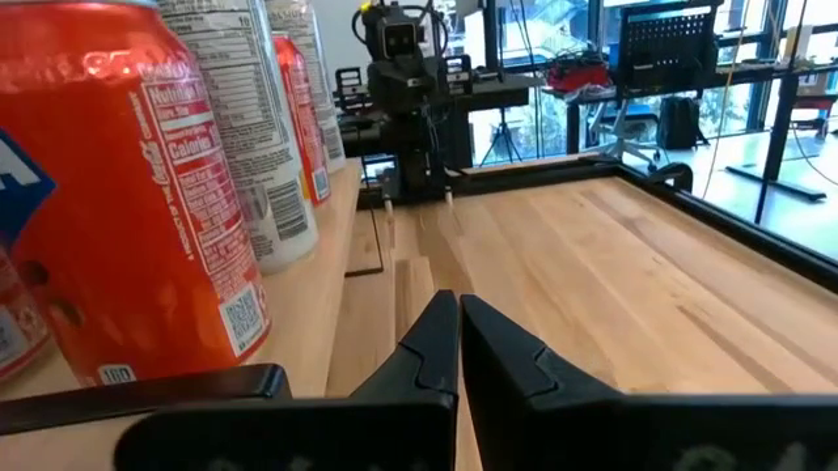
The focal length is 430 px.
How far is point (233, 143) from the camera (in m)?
0.20
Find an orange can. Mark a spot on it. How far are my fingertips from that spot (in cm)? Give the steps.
Where the fingertips would meet: at (468, 307), depth ~ 10.9 cm
Orange can: at (292, 60), depth ~ 27.6 cm
Forward = object depth - fingertip depth = 27.6 - 10.9 = 16.7 cm
Right of the fingertips ~ -9.8 cm
Down from the fingertips ~ -13.3 cm
Total distance = sqrt(forward**2 + right**2 + down**2) = sqrt(16.7**2 + (-9.8)**2 + (-13.3)**2) = 23.5 cm
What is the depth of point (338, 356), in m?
0.39
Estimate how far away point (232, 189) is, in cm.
14.6
